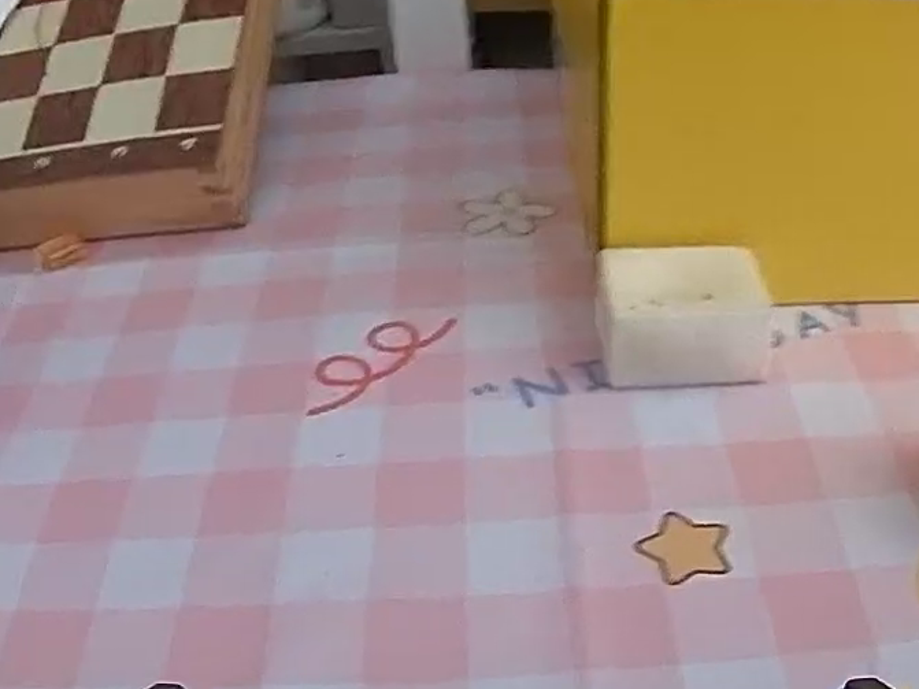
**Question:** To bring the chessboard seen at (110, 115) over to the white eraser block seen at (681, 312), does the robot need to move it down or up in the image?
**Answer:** Down.

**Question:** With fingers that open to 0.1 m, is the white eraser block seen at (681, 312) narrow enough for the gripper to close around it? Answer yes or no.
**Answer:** Yes.

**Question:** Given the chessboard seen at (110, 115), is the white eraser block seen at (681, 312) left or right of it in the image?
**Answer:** Right.

